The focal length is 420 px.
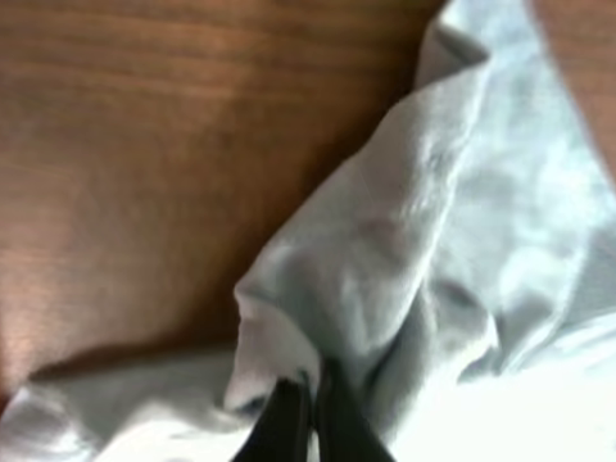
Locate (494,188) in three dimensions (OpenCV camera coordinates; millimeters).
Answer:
(59, -14, 131)

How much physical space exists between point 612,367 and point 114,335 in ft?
0.607

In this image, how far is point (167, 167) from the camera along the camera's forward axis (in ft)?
0.382

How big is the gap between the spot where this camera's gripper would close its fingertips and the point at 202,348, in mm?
60

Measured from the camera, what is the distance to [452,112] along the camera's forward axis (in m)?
0.114

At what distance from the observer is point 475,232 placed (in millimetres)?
134

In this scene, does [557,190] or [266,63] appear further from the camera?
[557,190]

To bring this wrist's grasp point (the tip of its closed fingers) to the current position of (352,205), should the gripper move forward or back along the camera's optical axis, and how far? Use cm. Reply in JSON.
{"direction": "forward", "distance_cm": 2.4}

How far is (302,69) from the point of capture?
11.2 cm

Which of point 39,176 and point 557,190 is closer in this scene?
point 39,176

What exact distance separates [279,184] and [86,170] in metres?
0.052

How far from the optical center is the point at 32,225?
11.7 cm

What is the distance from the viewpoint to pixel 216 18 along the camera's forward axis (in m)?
0.104

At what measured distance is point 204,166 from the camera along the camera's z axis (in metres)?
0.118

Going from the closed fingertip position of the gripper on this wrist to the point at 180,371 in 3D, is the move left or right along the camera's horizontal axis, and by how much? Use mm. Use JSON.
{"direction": "left", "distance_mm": 44}

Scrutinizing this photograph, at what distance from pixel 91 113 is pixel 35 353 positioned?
0.079 meters

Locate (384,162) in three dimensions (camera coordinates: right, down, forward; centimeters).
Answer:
(2.2, -1.9, 11.7)

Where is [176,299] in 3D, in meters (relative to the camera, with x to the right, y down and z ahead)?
(-0.042, 0.022, 0.133)

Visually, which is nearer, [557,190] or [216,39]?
[216,39]

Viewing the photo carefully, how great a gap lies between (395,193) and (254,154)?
42mm

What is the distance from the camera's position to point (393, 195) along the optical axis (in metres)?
0.118

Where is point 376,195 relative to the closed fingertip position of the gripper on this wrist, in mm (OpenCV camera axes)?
(18, -44, 23)

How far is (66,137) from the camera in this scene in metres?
0.109
